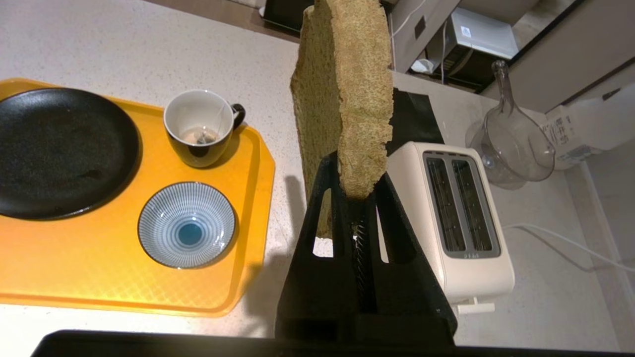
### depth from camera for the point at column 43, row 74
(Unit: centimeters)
The camera is 47.4 centimeters from the point at column 43, row 74.

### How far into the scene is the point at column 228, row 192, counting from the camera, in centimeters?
48.0 centimeters from the camera.

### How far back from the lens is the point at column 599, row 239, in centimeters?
That's 67.8 centimeters.

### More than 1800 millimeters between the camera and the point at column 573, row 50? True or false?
false

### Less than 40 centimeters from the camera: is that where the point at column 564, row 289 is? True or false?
false

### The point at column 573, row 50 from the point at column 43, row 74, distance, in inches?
Approximately 56.6 inches.

